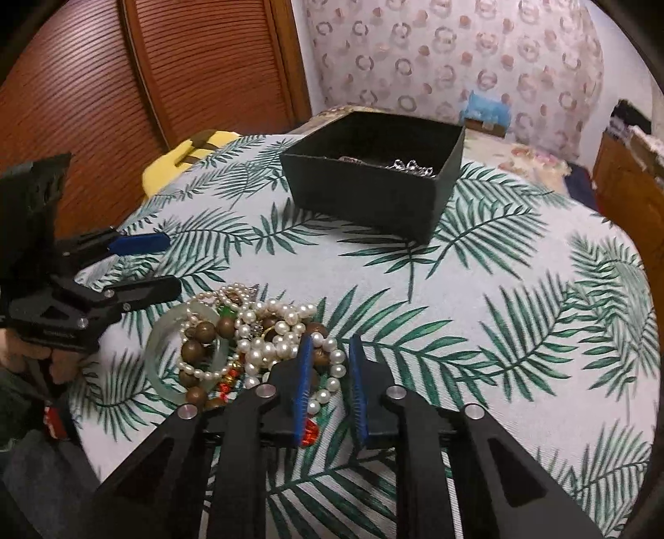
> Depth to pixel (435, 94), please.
1.43 m
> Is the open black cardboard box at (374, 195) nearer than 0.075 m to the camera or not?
no
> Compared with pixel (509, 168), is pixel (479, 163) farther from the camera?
no
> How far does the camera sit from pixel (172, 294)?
0.14 m
